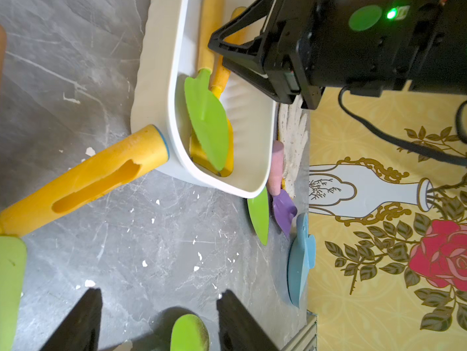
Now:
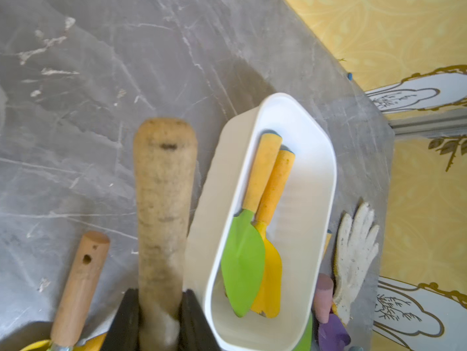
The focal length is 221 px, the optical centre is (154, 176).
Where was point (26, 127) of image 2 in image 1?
out of view
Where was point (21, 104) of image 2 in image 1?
out of view
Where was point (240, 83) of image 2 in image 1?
out of view
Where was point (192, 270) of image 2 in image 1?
[147, 105]
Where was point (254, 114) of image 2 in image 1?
out of view
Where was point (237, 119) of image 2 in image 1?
out of view
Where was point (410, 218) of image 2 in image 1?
[327, 109]
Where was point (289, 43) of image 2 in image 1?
out of view
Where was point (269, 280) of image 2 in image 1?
[229, 136]
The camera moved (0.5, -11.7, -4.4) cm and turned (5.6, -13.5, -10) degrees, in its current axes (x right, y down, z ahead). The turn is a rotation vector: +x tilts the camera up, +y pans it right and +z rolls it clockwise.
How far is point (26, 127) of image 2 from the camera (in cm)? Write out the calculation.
In image 1: out of view, so can't triangulate
Estimated depth ≈ 18.0 cm
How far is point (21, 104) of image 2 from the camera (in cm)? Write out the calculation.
In image 1: out of view, so can't triangulate
Estimated depth ≈ 17.8 cm
